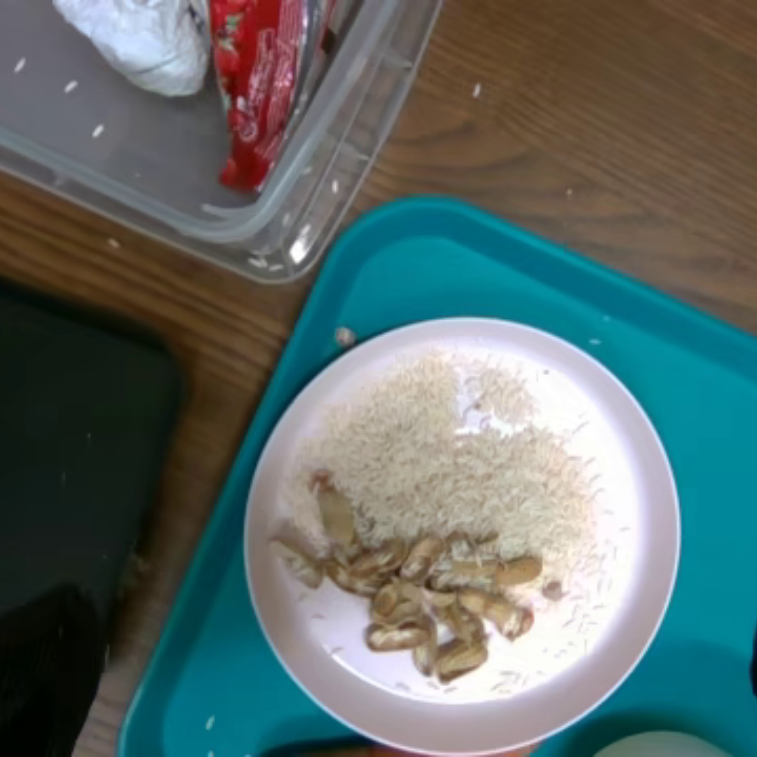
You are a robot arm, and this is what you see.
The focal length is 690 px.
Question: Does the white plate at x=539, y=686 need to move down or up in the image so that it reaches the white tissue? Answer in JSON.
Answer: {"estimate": "up"}

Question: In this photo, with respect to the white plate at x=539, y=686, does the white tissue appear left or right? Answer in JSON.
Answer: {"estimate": "left"}

